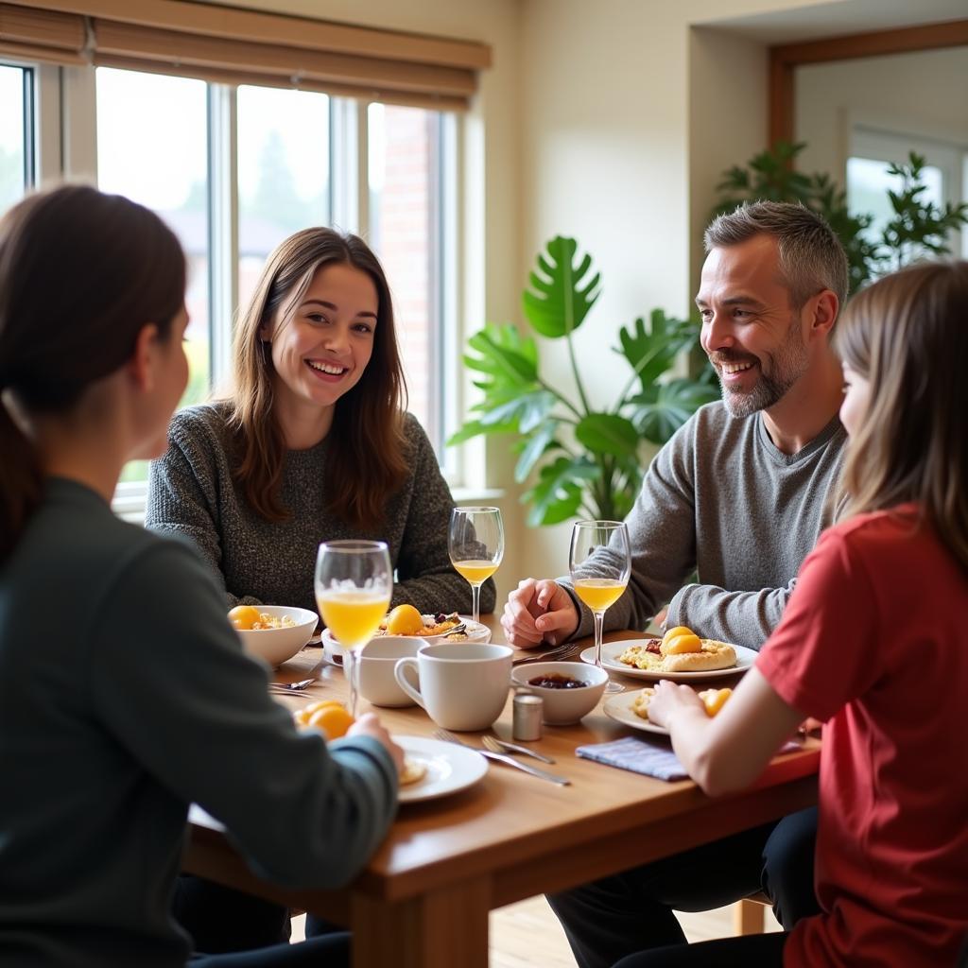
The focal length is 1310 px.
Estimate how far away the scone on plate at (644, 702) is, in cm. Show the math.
Opposite edges: (650, 688), (644, 720)
True size: about 3.8 cm
Size in the image = sqrt((650 - 644)^2 + (720 - 688)^2) = 33 px
Depth = focal length * true size / size in the image = 1310 * 3.8 / 33 = 150.8 cm
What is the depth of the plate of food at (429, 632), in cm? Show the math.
Opposite edges: (323, 648), (486, 625)
True size: about 24.0 cm
Size in the image = sqrt((486 - 323)^2 + (648 - 625)^2) = 165 px
Depth = focal length * true size / size in the image = 1310 * 24.0 / 165 = 190.5 cm
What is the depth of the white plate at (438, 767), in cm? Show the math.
Opposite edges: (406, 764), (489, 764)
True size: about 8.6 cm
Size in the image = 489 - 406 = 83 px
Depth = focal length * true size / size in the image = 1310 * 8.6 / 83 = 135.7 cm
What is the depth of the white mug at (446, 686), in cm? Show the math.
Opposite edges: (394, 677), (510, 677)
True size: about 13.3 cm
Size in the image = 510 - 394 = 116 px
Depth = focal length * true size / size in the image = 1310 * 13.3 / 116 = 150.2 cm
